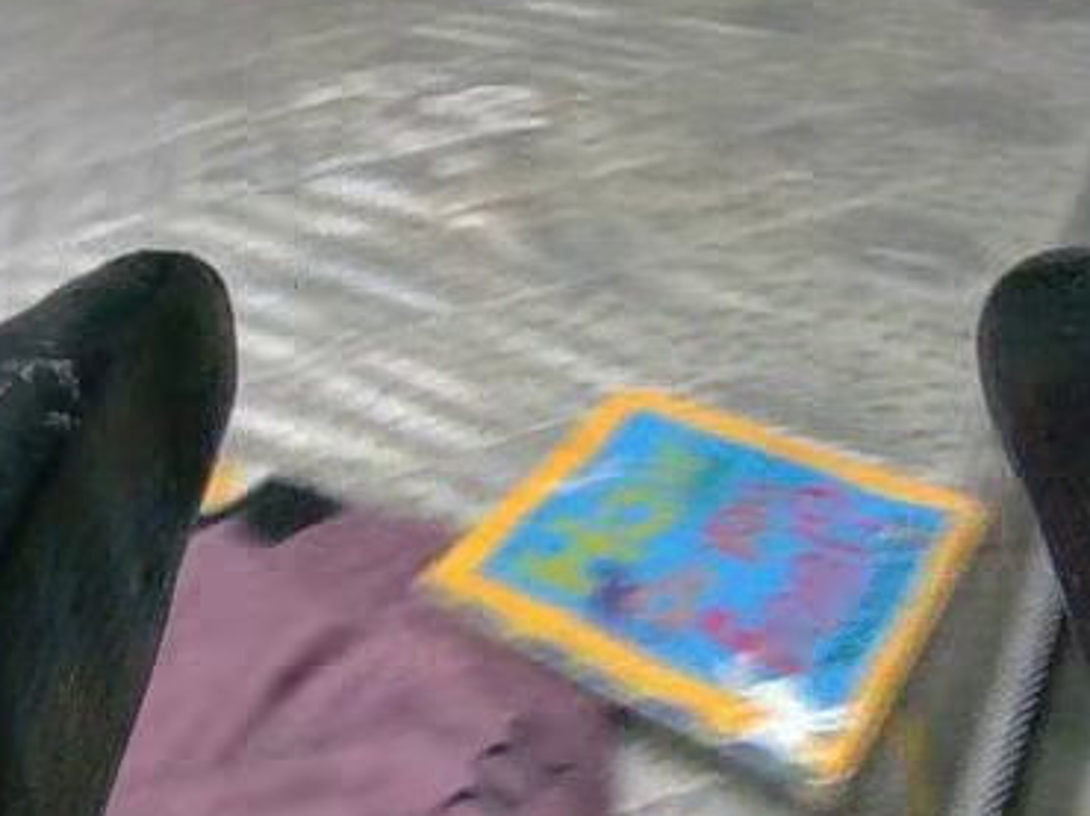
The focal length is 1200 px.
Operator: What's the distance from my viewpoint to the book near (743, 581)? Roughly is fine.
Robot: roughly 20 inches
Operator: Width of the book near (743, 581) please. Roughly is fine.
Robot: roughly 7 inches
